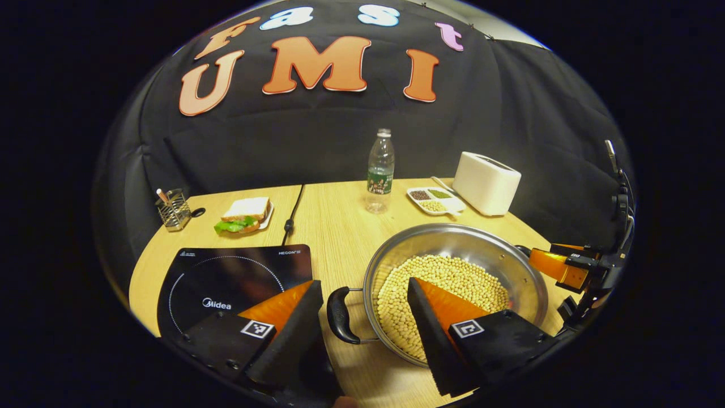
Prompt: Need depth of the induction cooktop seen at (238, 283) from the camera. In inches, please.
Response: 6.8 inches

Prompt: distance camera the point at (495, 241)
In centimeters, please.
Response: 25.0 centimeters

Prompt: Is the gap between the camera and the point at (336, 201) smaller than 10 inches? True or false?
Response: False

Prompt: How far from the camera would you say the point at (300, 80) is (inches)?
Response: 17.1 inches

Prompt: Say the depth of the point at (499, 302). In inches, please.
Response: 7.4 inches

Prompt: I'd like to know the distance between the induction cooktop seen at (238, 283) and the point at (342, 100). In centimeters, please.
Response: 64.1 centimeters

